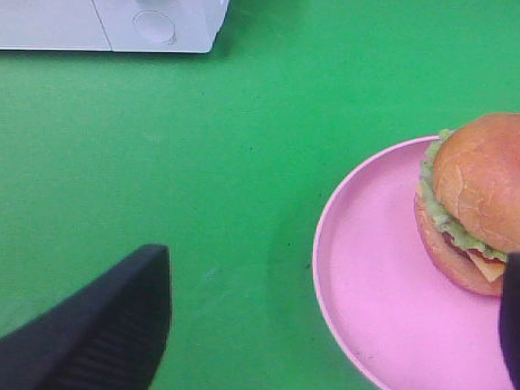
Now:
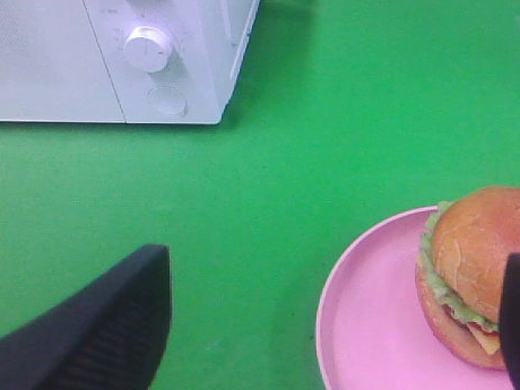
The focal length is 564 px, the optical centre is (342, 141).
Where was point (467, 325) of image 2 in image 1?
[467, 252]
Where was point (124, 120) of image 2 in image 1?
[110, 48]
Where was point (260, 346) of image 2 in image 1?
[256, 275]
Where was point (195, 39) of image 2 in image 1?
out of view
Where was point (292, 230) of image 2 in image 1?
[287, 160]
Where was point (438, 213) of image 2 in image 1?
[439, 141]
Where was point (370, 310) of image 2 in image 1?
[367, 240]
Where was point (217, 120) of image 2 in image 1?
[208, 49]
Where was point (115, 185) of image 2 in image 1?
[103, 116]
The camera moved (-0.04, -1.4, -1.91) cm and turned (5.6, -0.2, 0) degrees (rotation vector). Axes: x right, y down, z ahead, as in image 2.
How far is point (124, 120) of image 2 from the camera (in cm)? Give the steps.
Same point in image 1: (110, 48)
Lens distortion: small
Corrected for the turn = (110, 48) rotated by (-5.6, 0.2, 0) degrees = (115, 104)
Shift in y = 104 - 120 = -16 px
Pixels from centre = 104 - 141 = -37 px
Depth = (focal length * move down - pixels from centre * move ahead) / shift = (564 * (-1.4) - (-37) * (-1.91)) / (-16) = (-789.6 - 70.67) / (-16) = -860.27 / (-16) = 53.8 cm
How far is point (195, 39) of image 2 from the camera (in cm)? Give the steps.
Same point in image 1: out of view, so can't triangulate
Depth ≈ 47.7 cm
